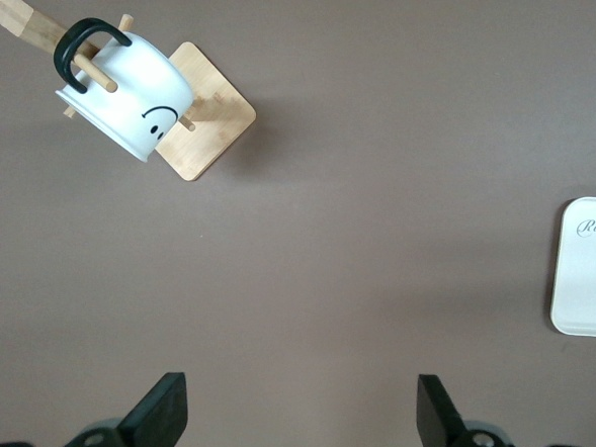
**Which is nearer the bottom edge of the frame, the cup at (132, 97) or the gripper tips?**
the gripper tips

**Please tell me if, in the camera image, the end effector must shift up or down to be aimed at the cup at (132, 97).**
up

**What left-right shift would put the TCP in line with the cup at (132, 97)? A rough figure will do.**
left by 163 millimeters

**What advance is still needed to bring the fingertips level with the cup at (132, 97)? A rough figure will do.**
about 196 millimeters

